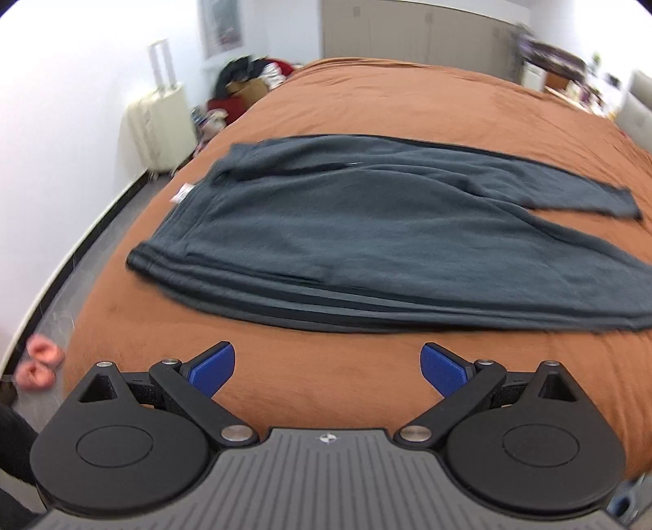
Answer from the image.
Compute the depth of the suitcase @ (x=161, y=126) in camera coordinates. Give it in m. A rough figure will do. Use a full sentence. From the lens, the suitcase @ (x=161, y=126) is about 1.42 metres away.
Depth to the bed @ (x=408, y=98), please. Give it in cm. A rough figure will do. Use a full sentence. The bed @ (x=408, y=98) appears at a camera distance of 79 centimetres.
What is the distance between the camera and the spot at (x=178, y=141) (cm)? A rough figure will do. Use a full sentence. The estimated depth of the spot at (x=178, y=141) from the camera is 161 centimetres.
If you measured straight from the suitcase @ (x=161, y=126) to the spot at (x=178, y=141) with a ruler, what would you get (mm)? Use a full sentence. The direct distance between the suitcase @ (x=161, y=126) and the spot at (x=178, y=141) works out to 194 millimetres.
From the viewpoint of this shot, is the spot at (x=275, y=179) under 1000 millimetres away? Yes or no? yes
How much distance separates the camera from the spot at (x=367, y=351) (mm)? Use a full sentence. From where the picture was taken, the spot at (x=367, y=351) is about 269 millimetres away.
